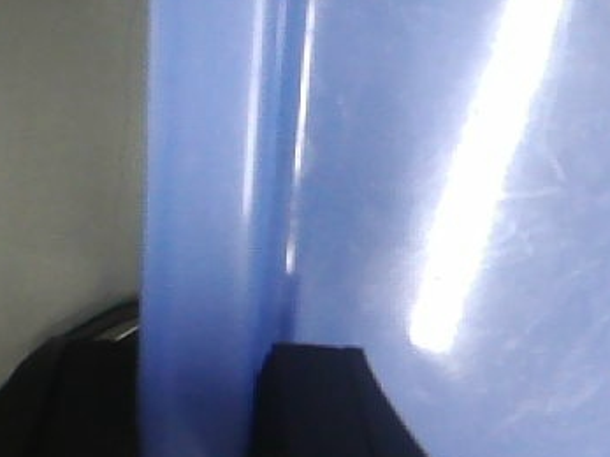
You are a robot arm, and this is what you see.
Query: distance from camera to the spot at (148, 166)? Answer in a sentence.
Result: The z-distance from the camera to the spot at (148, 166) is 10.8 centimetres.
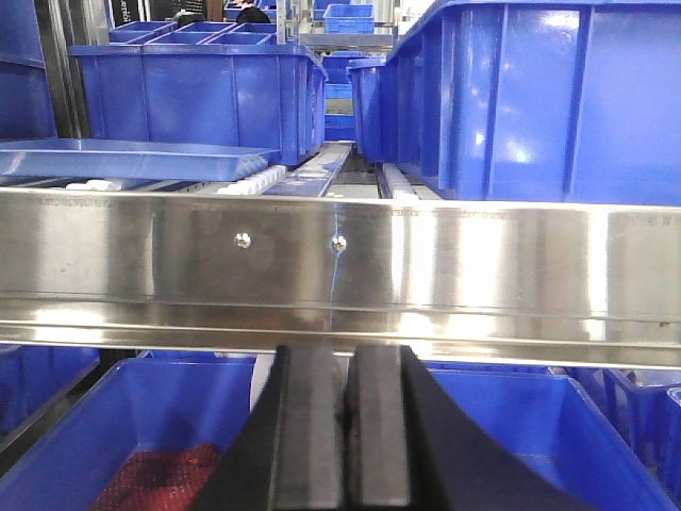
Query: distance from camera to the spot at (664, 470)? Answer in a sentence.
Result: The z-distance from the camera to the spot at (664, 470) is 73.8 centimetres.
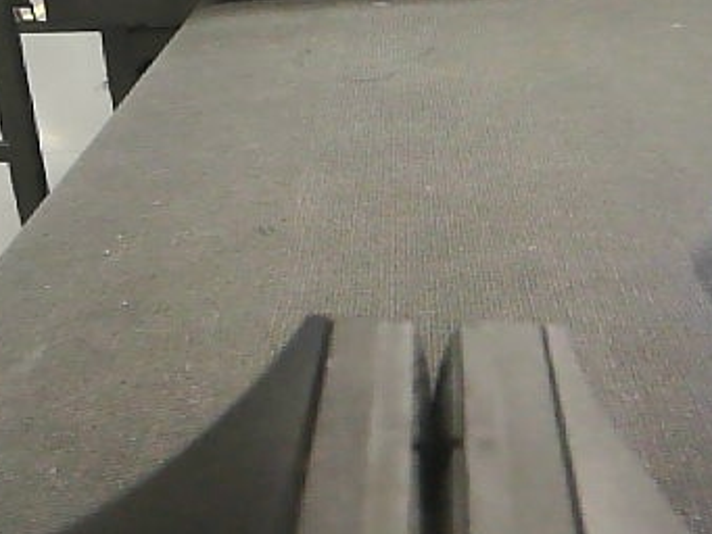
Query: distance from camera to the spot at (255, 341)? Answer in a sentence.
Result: The z-distance from the camera to the spot at (255, 341) is 41.9 centimetres.
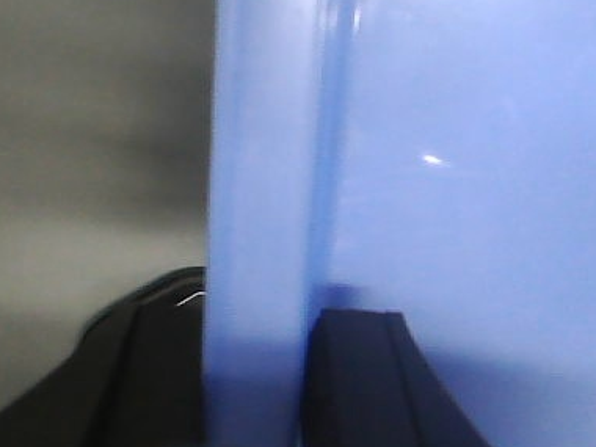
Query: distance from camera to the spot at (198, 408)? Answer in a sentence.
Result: The z-distance from the camera to the spot at (198, 408) is 9.4 centimetres.
